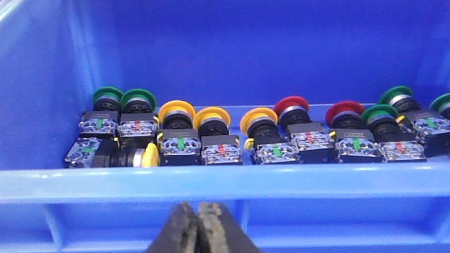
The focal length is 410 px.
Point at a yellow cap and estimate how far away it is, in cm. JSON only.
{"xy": [176, 104], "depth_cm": 40.6}
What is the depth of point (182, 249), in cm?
8.6
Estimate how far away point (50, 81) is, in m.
0.328
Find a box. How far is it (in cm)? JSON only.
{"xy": [32, 235], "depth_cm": 14.1}
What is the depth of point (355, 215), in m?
0.142
